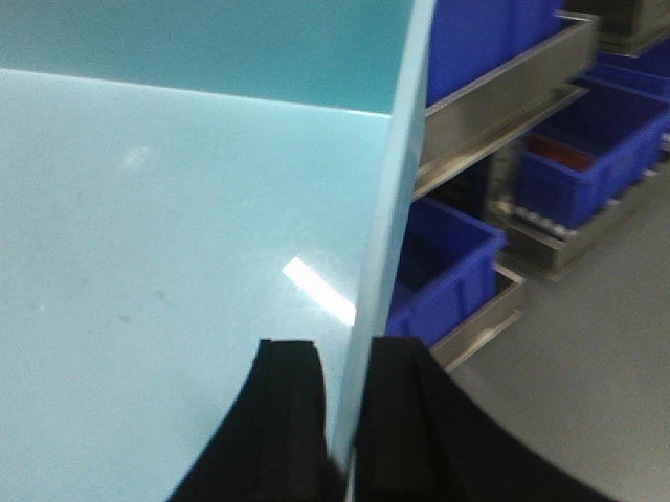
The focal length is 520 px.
[request] Which is nearer to the camera, would you say: the like wall at pixel column 393, row 209 or the spot at column 86, row 483?
[reply] The like wall at pixel column 393, row 209.
[request] Tell me the distance from the viewpoint to the spot at column 343, row 314. Measure in centimetres. A rough figure will do. Say it as you would aloud.
[reply] Nineteen centimetres.
[request] Give the 3D distance separating the like wall at pixel column 393, row 209 and the spot at column 185, row 212. Measure in centimetres. A rough figure will do. Say it as you would aloud.
[reply] Thirteen centimetres.
[request] Could you estimate how far the spot at column 64, row 334 is from the camera? Measure in centimetres. A rough figure will do. Say it as you would aloud.
[reply] Twenty-one centimetres.
[request] The spot at column 343, row 314 and the spot at column 376, row 69: distance? Measure in centimetres. A rough figure will do. Say it as you would aloud.
[reply] Eleven centimetres.
[request] From the camera, how far is the spot at column 339, row 181? Measure in centimetres. A rough figure will do. Say it as you would aloud.
[reply] Twenty-two centimetres.
[request] What depth would a depth sensor at the camera report for the spot at column 376, row 69? Measure in centimetres. A rough figure will do. Say it as you would aloud.
[reply] Twenty-two centimetres.
[request] Where along the depth axis is the spot at column 185, row 212, counting from the camera? Measure in centimetres. A rough figure will do. Say it as you would aloud.
[reply] Twenty-three centimetres.
